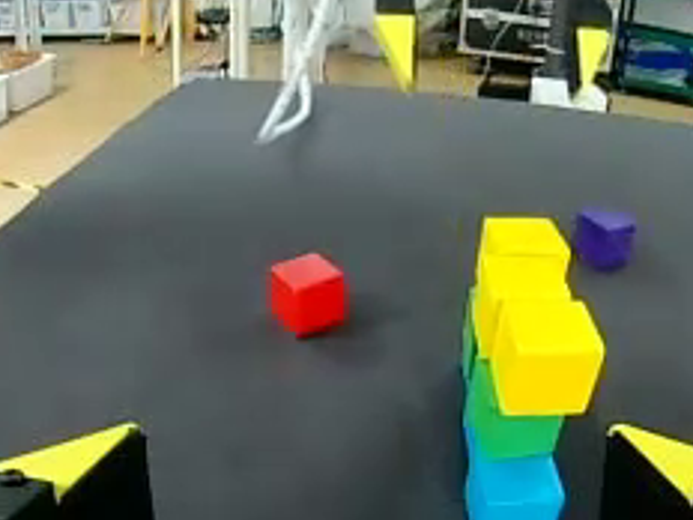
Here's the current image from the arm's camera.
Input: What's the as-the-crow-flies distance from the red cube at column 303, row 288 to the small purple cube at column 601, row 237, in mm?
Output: About 205 mm apart.
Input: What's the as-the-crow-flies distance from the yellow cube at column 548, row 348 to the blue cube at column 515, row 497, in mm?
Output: About 62 mm apart.
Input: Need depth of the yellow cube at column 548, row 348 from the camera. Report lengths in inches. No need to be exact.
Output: Looks like 8 in.
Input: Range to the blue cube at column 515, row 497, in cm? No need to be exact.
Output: Around 21 cm.
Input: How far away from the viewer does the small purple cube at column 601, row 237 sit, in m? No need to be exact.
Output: Looks like 0.41 m.
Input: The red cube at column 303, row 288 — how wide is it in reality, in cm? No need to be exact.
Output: I'd say 4 cm.
